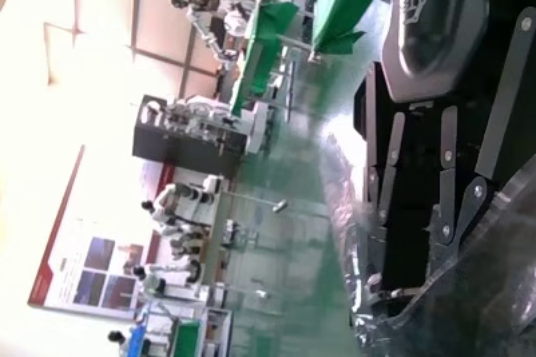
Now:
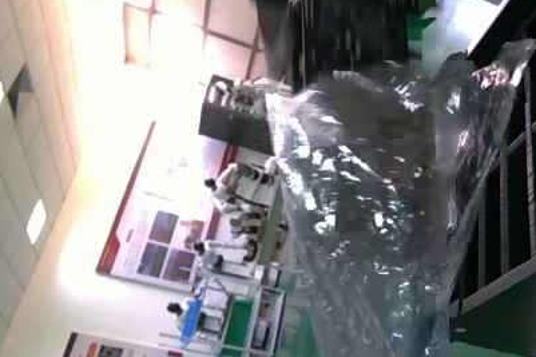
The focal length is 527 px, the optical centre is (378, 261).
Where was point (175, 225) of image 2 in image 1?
[112, 250]
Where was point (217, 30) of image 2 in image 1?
[146, 49]
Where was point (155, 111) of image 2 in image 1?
[82, 134]
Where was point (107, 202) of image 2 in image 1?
[36, 231]
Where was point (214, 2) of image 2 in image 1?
[142, 20]
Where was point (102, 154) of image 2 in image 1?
[28, 181]
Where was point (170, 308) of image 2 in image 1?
[111, 336]
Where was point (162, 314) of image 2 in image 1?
[103, 344]
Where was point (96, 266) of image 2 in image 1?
[28, 298]
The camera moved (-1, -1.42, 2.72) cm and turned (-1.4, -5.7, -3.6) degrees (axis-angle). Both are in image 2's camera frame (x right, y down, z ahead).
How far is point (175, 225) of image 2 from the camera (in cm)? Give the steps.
In image 1: (112, 250)
Lens distortion: small
Without the rotation = (112, 250) rotated by (1.4, 5.7, 3.6) degrees = (176, 223)
Parallax in y = 223 - 225 = -2 px, too small to triangulate
Depth by eye ≈ 759.0 cm
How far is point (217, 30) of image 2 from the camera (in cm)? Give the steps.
In image 1: (146, 49)
Lens distortion: small
Without the rotation = (146, 49) rotated by (1.4, 5.7, 3.6) degrees = (218, 30)
Parallax in x = 218 - 217 = 1 px, too small to triangulate
Depth by eye ≈ 738.6 cm
